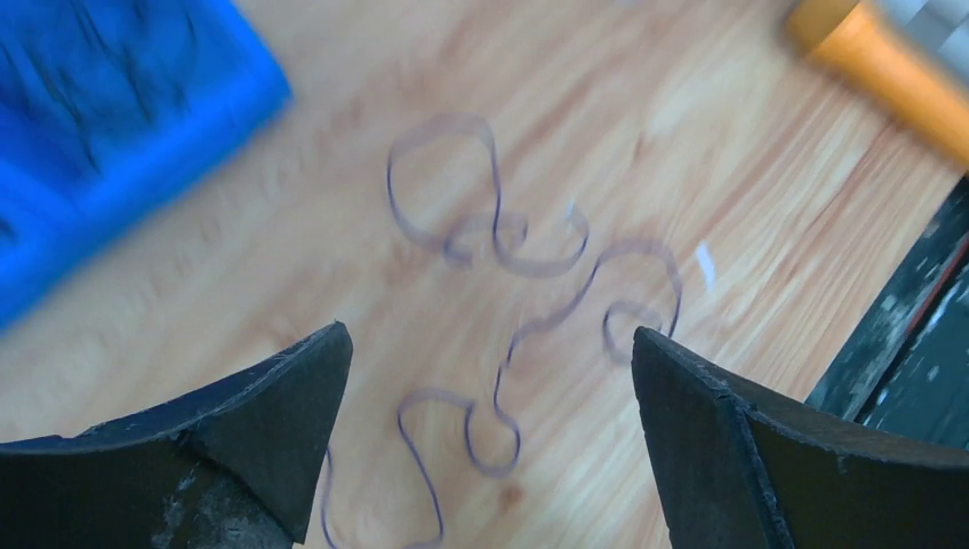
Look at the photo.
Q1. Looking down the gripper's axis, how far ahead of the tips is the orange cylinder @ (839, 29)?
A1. 287 mm

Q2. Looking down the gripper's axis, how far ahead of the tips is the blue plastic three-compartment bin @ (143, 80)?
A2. 250 mm

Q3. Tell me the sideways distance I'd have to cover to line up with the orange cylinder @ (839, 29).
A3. right 254 mm

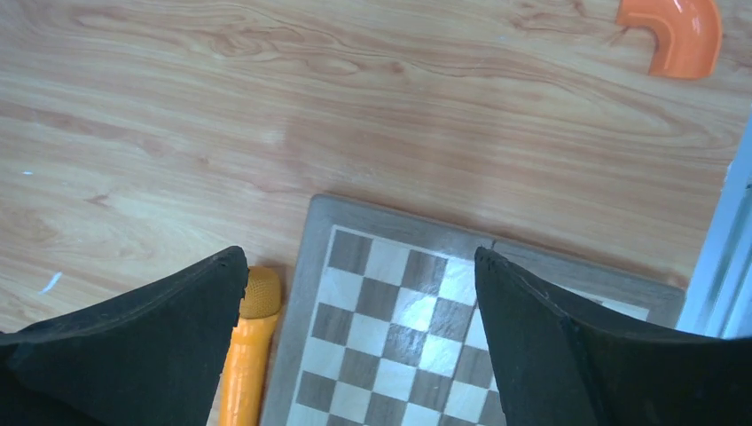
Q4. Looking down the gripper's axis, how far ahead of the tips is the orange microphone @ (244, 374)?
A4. 13 mm

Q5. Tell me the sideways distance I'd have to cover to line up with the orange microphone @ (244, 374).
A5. left 99 mm

